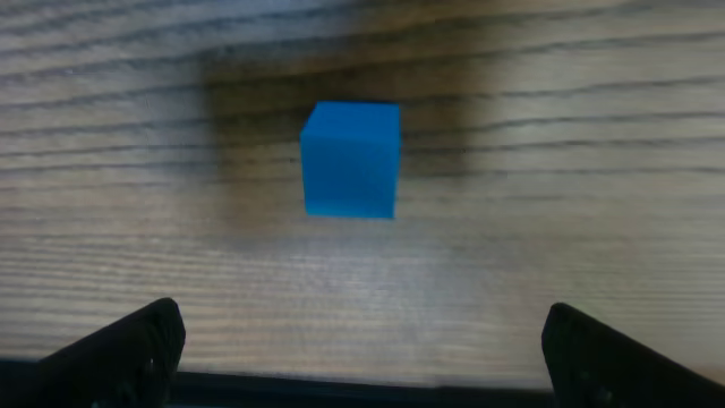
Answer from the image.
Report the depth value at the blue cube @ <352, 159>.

approx. 9.7 centimetres

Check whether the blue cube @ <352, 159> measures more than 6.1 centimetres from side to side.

no

